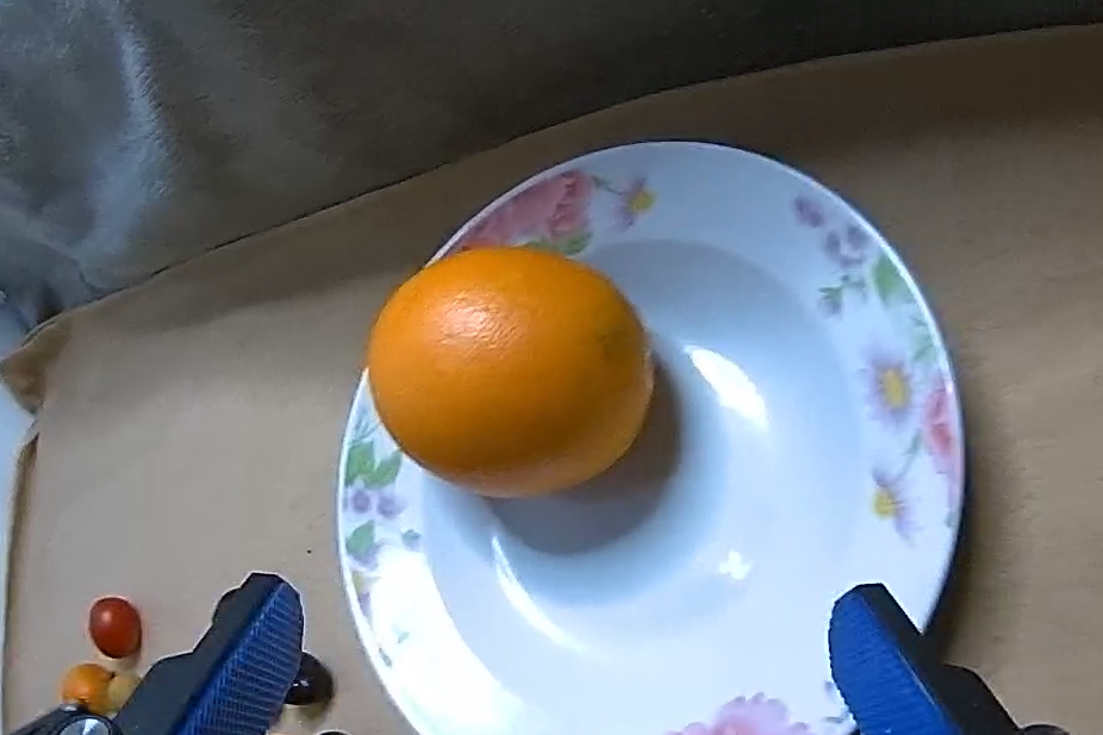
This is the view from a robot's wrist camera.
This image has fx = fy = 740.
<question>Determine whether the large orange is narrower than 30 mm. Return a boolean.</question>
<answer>False</answer>
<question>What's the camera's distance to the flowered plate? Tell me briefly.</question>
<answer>Looks like 190 mm.</answer>
